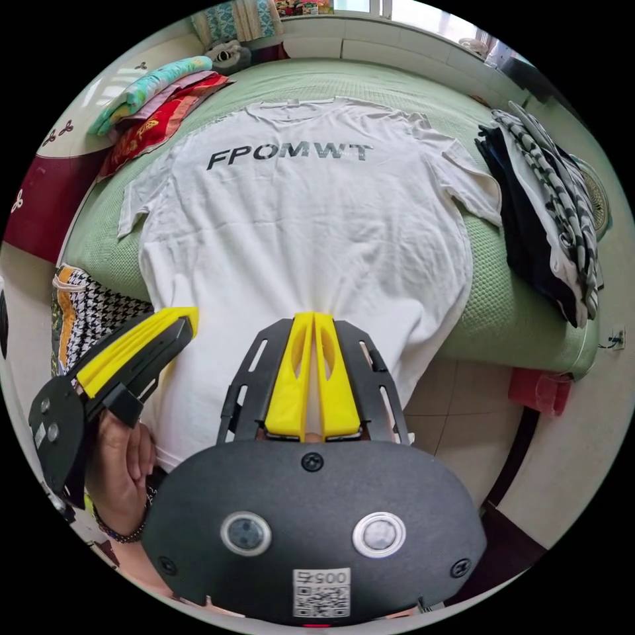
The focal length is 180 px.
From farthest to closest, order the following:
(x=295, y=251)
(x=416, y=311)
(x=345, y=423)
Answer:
(x=295, y=251) → (x=416, y=311) → (x=345, y=423)

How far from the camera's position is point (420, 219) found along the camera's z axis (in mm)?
203

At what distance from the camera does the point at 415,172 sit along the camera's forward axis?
0.214m

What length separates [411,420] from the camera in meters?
0.625

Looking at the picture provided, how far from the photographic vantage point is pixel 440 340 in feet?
0.676

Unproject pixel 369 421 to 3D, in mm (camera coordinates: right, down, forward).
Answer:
(18, 36, 61)

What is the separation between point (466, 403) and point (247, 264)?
3.030 feet

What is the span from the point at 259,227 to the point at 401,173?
0.232 metres

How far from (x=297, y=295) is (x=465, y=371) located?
792mm

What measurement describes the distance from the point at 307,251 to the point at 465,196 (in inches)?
11.40

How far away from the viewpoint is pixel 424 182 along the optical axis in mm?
211

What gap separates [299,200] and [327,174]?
65mm

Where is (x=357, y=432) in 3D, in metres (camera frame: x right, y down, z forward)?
(0.014, 0.040, 0.061)

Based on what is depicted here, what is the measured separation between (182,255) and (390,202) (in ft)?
1.031

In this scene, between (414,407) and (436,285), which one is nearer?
(436,285)

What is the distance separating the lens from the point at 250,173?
227 millimetres

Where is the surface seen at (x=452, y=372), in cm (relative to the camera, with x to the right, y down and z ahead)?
(53.9, 20.1, 62.6)

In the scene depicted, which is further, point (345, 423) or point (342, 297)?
point (342, 297)

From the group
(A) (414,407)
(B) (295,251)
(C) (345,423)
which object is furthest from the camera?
(A) (414,407)

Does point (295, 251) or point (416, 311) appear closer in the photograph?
point (416, 311)

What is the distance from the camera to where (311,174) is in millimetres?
222

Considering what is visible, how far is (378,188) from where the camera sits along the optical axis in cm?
21.4

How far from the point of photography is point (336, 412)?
64 millimetres
